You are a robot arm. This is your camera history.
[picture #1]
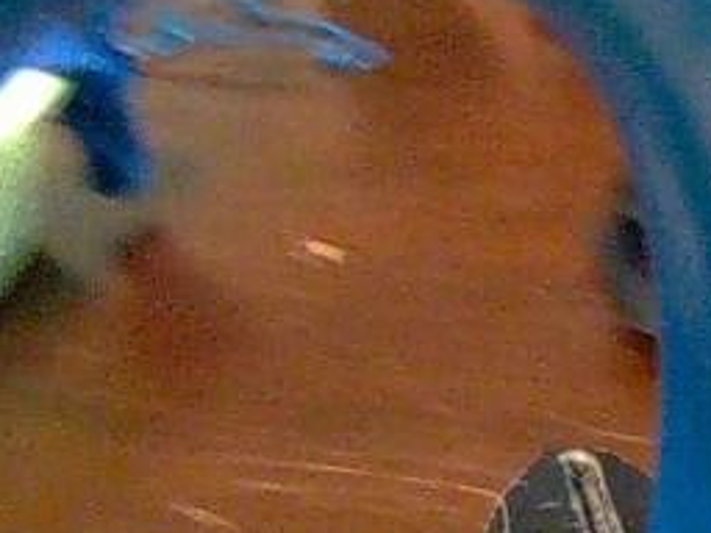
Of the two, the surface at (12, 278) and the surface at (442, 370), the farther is the surface at (12, 278).
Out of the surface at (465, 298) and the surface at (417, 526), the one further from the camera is the surface at (465, 298).
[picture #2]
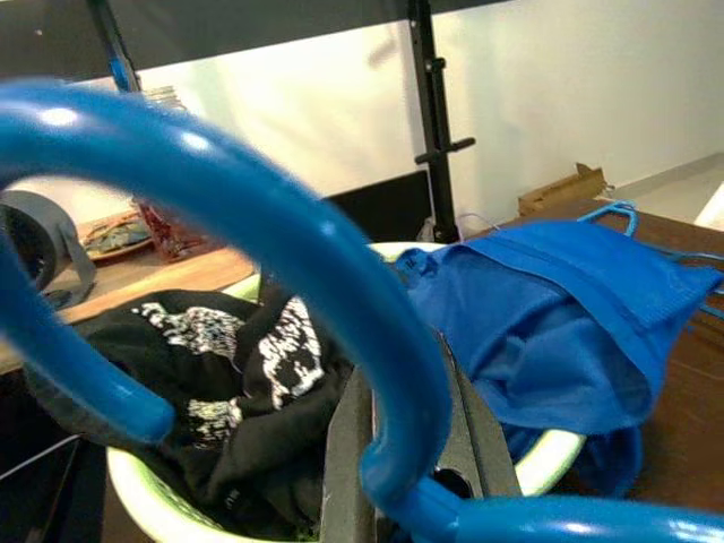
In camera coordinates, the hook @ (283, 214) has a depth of 40 mm.
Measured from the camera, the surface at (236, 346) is 305 mm away.
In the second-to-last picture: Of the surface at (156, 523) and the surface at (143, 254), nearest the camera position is the surface at (156, 523).
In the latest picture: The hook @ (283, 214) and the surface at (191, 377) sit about 288 mm from each other.
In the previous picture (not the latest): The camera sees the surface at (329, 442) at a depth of 363 mm.
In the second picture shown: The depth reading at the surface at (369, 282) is 44 mm.
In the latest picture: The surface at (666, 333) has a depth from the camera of 234 mm.
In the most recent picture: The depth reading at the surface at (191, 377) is 298 mm.
